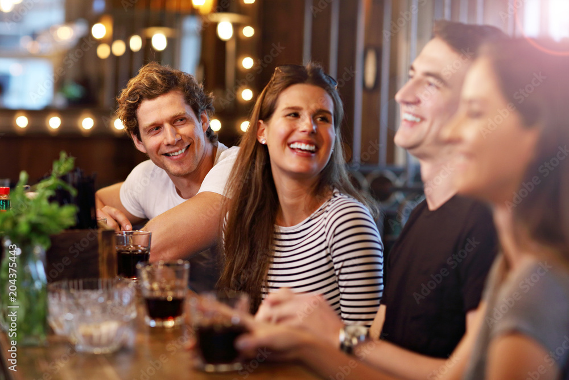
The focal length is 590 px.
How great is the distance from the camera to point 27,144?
15.6 ft

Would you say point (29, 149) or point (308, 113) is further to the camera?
point (29, 149)

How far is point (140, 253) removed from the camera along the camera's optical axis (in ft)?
4.96

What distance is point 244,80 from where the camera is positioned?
204 inches

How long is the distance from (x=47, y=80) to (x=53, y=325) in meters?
4.65

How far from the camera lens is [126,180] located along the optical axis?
102 inches

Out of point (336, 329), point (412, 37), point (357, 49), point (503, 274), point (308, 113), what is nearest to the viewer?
point (503, 274)

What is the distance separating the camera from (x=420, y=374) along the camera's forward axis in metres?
1.06

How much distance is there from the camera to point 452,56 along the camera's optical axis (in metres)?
1.10

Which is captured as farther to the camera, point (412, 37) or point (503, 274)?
point (412, 37)

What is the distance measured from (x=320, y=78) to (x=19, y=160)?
3.76 metres

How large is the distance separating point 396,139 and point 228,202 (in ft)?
2.59

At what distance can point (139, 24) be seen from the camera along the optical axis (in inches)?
208

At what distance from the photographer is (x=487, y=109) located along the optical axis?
0.84 meters

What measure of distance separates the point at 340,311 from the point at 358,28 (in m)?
3.48

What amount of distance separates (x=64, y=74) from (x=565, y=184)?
16.7 feet

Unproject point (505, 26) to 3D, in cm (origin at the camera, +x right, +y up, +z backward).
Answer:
(126, 93, -335)

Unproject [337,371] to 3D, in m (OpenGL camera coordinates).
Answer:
(0.08, -0.29, -0.93)

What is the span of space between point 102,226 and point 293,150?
0.56m

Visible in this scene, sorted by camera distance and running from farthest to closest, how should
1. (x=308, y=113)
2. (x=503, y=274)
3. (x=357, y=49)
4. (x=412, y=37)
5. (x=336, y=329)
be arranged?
1. (x=357, y=49)
2. (x=412, y=37)
3. (x=308, y=113)
4. (x=336, y=329)
5. (x=503, y=274)

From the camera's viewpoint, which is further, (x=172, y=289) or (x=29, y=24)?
(x=29, y=24)

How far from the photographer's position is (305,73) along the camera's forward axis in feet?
5.67

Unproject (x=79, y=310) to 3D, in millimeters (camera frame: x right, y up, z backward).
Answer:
(-358, -210, -1025)
